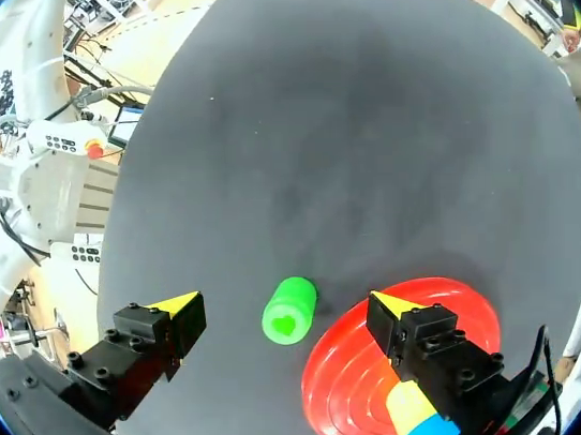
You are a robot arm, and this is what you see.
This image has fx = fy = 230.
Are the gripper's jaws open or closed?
Open
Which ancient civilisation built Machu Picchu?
The Inca
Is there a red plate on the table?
Yes, there is a red plate on the table.
Estimate the real-world distance between point (296,383) and point (326,128). Reply in plain English.
~19.5 centimetres
Point (336,100) from the green cylinder at (287,310), distance? Reply in plain English.
14.9 centimetres
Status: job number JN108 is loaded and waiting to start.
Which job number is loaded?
The loaded job number is JN108.
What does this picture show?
A robot gripper with yellow-tipped fingers is over a dark grey table that holds a green cylinder and a red plate with a yellow and blue object by it.
